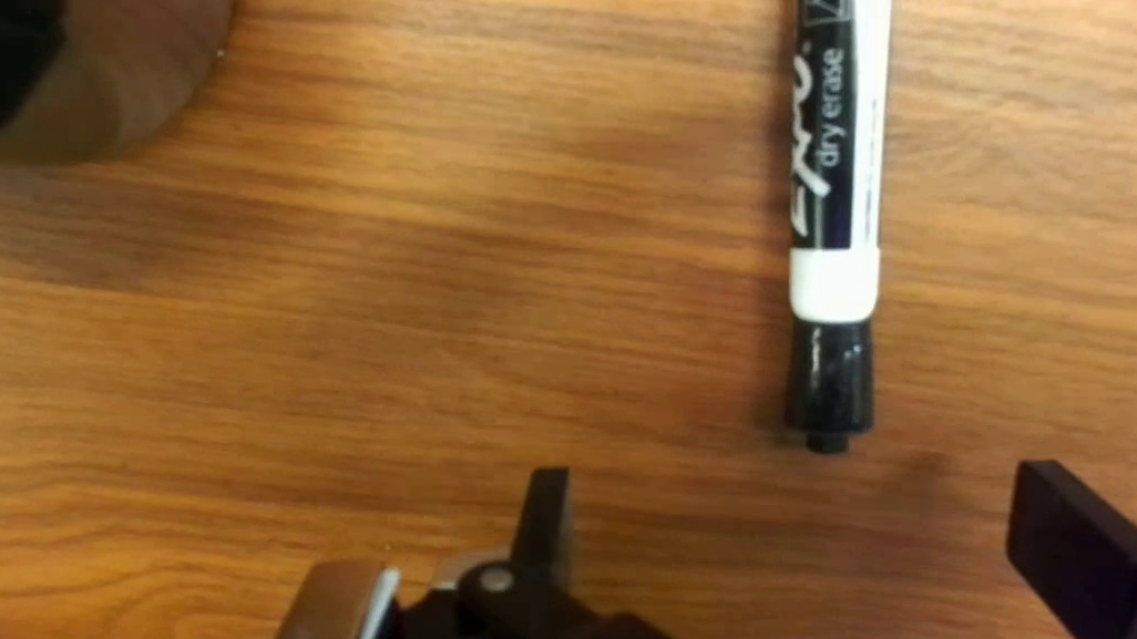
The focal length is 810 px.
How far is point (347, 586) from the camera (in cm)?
11.1
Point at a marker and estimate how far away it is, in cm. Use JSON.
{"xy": [836, 222], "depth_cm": 16.2}
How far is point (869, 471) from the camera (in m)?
0.19
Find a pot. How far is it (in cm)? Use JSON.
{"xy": [166, 67], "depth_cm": 15.4}
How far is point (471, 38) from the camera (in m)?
0.17
